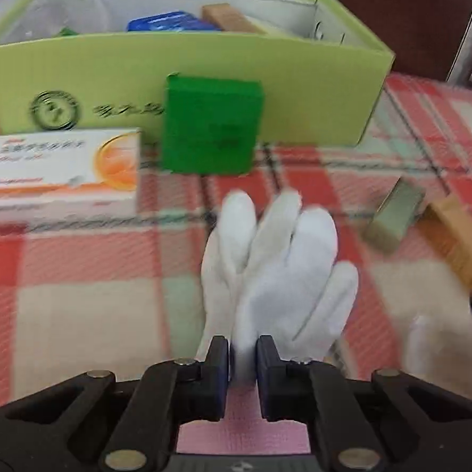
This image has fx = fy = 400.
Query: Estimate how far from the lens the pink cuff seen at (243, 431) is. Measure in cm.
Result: ~16.4 cm
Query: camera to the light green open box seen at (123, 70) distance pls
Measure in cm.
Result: ~21.7 cm
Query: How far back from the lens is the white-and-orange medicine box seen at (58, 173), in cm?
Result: ~21.6 cm
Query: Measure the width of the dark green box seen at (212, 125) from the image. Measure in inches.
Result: ~2.4 in
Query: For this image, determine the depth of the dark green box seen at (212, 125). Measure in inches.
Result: ~9.2 in
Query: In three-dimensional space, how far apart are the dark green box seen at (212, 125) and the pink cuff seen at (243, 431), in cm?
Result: ~17.3 cm
